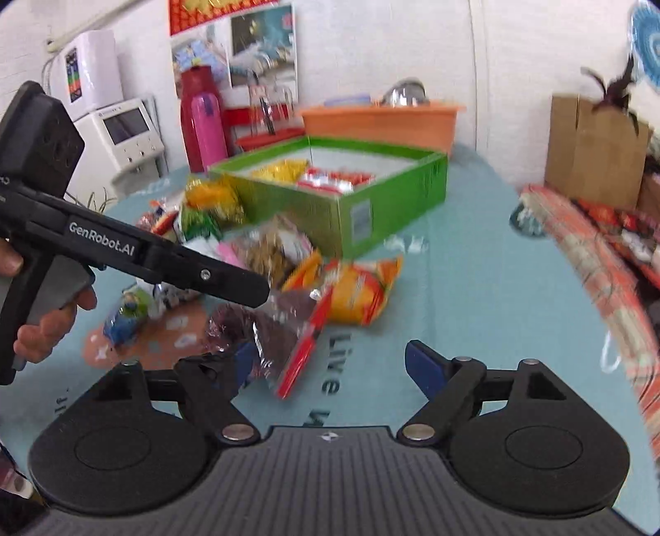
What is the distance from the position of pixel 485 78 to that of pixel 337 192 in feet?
1.939

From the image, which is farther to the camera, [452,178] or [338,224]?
[452,178]

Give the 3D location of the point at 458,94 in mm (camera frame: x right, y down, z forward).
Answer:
(310, -422, 616)

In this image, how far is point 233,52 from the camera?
25.18 inches

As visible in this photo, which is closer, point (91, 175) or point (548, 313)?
point (548, 313)

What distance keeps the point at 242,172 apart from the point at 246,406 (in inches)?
15.12

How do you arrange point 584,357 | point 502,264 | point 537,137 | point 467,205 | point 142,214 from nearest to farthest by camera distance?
point 584,357, point 502,264, point 467,205, point 142,214, point 537,137

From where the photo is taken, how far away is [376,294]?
0.206 meters

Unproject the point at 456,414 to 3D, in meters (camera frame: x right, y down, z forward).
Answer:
(0.029, 0.034, 0.061)

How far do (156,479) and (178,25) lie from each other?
1.025 m

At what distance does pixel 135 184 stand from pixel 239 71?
457 mm

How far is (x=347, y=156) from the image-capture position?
480 millimetres

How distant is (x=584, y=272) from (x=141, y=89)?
1.248m

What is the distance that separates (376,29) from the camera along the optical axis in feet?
1.864

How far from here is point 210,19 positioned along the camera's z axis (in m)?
0.588

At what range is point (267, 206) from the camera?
1.077ft

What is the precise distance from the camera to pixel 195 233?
0.996ft

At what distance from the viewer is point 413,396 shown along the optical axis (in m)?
0.163

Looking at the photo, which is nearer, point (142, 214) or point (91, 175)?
point (142, 214)

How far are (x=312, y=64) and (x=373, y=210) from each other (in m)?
0.594

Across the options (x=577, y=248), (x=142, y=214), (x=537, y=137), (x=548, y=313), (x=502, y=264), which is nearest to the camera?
(x=548, y=313)

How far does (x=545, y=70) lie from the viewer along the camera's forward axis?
506mm

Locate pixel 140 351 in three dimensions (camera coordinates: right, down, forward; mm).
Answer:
(-156, 69, 210)
